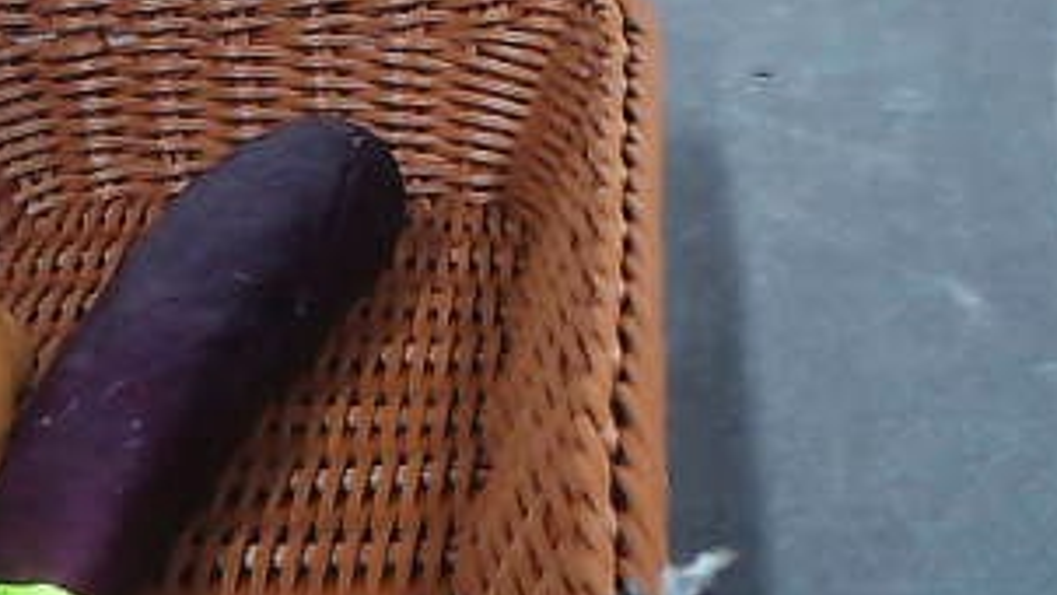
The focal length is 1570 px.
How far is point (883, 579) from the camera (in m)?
0.304
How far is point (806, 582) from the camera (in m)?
0.302
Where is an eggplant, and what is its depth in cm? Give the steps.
Position in the image: (222, 306)
Edge pixels: (76, 332), (232, 444)
Size in the image = √((232 − 76)² + (444 − 332)²) = 192 px
True size ≈ 3.6 cm
Distance from the camera = focal length × true size / size in the image = 1570 × 3.6 / 192 = 29.4 cm
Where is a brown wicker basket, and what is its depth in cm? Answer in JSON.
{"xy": [439, 509], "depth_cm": 31.1}
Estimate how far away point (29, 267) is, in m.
0.374
